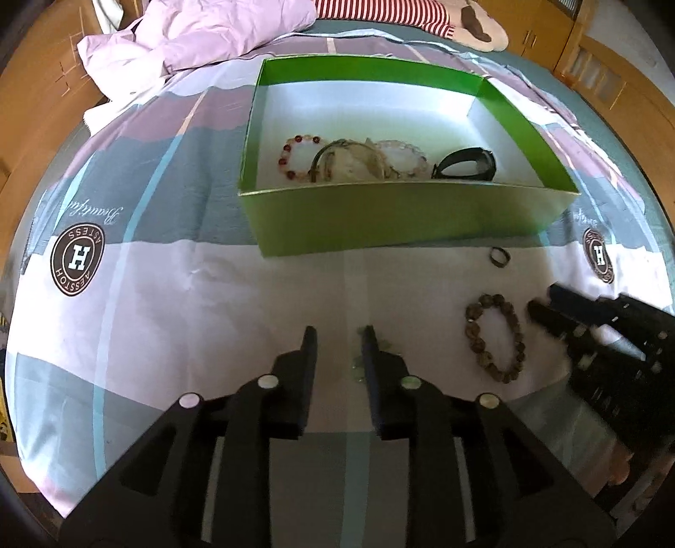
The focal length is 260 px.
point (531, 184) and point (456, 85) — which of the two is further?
point (456, 85)

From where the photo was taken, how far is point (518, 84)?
0.428 m

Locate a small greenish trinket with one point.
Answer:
(359,363)

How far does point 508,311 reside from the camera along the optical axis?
174 millimetres

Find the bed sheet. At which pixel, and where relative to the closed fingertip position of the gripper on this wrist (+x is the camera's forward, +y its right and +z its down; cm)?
[203,304], offset (3.5, -9.5, -0.9)

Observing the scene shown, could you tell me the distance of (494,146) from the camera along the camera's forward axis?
257 mm

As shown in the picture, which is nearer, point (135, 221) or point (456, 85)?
point (135, 221)

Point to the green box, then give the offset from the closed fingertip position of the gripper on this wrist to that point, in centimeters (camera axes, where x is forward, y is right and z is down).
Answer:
(401, 224), offset (3.8, 4.3, -6.4)

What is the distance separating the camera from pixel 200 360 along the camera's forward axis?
0.490ft

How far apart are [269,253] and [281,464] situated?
145 millimetres

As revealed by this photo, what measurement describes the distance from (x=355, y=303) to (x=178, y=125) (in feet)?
1.040

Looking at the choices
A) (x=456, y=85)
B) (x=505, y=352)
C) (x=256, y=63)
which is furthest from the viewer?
(x=256, y=63)

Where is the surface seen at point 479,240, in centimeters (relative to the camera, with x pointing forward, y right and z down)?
(20.4, 12.4, -2.4)

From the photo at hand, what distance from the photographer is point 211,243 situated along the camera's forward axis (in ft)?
0.609

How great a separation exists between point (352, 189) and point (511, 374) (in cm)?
17.6

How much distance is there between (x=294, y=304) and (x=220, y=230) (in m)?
0.087

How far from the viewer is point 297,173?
0.219 meters

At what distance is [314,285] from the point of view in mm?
178

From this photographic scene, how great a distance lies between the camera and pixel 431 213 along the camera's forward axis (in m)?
0.159

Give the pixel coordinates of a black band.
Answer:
(466,165)

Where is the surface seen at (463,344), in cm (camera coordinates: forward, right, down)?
(16.5, 9.1, 5.5)
